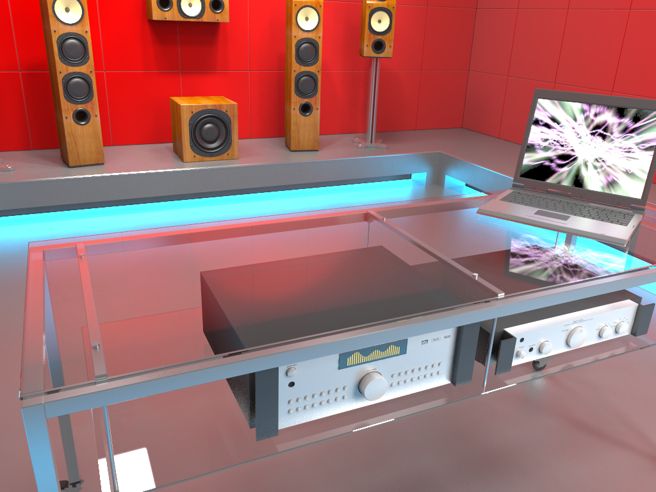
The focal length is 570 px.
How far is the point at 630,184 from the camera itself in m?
1.44

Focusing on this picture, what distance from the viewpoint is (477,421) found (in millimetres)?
1745

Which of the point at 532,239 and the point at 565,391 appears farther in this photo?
the point at 565,391

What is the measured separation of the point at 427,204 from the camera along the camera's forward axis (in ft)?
4.90

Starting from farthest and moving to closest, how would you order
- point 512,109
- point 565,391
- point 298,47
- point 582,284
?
point 512,109, point 298,47, point 565,391, point 582,284

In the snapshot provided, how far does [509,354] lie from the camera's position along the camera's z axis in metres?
1.11

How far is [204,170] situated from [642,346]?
2.75 m

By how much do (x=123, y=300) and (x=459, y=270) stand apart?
0.62m

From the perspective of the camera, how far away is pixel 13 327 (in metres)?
2.16

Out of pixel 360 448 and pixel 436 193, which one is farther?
pixel 436 193

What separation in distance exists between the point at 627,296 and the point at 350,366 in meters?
0.73

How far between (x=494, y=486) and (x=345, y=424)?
29.0 inches

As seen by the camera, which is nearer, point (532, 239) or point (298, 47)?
point (532, 239)

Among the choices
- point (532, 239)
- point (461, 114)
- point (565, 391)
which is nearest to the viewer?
point (532, 239)

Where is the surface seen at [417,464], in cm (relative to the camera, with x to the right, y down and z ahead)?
(25, 60, 157)

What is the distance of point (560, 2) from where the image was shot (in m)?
4.01

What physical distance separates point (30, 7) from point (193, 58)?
102 cm

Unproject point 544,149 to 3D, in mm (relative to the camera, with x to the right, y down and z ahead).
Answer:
(592, -264, 1555)

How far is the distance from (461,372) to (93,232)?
2571 mm

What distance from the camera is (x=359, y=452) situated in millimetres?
1603

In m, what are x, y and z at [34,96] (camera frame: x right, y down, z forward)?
(-1.89, -0.96, 3.66)

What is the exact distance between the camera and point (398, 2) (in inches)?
176

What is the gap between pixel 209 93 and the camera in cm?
411
